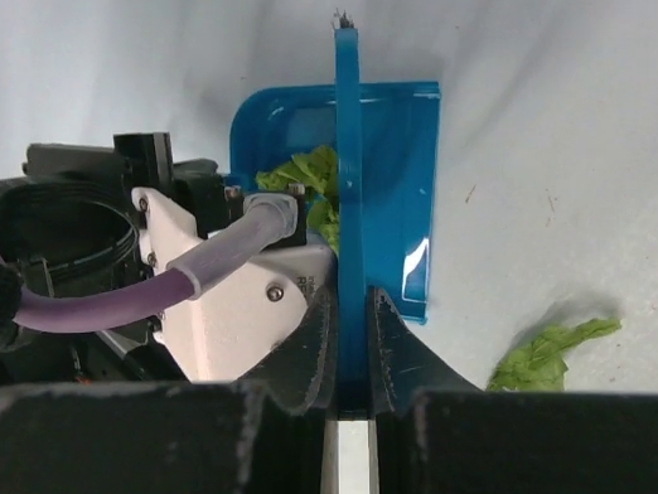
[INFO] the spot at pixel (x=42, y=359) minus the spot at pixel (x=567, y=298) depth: 177 mm
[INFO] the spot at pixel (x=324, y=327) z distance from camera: 109 mm
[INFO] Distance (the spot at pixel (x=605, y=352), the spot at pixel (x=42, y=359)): 410 mm
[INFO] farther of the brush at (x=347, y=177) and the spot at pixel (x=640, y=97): the spot at pixel (x=640, y=97)
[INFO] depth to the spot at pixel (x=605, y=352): 231 mm
